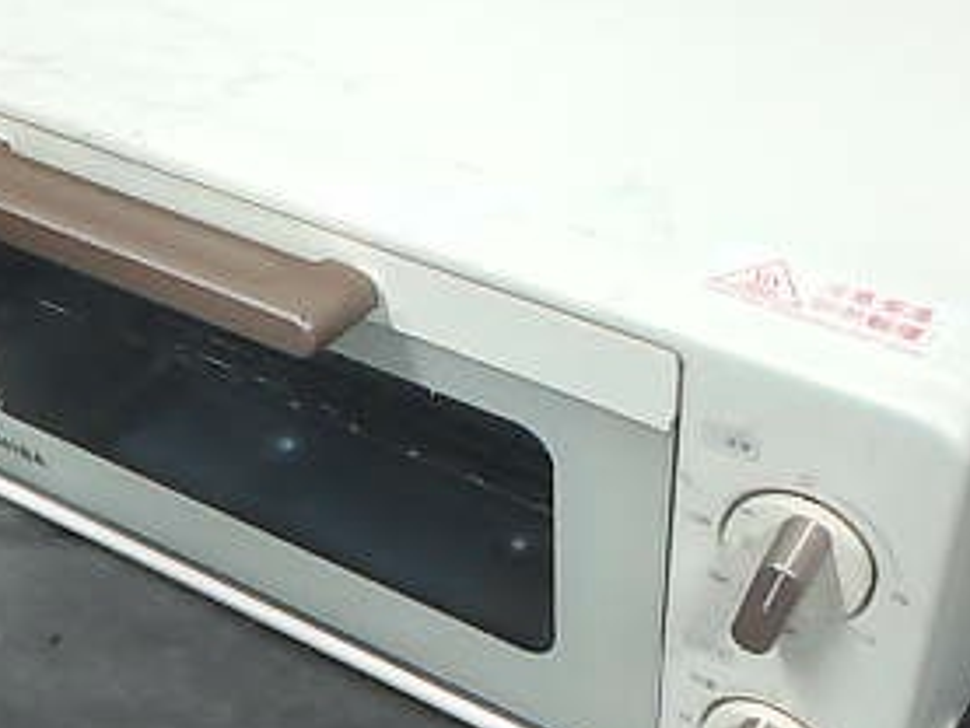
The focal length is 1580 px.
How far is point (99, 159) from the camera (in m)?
0.41
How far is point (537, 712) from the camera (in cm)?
47.0
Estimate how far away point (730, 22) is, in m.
0.43
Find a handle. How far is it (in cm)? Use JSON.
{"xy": [292, 302], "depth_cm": 37.5}
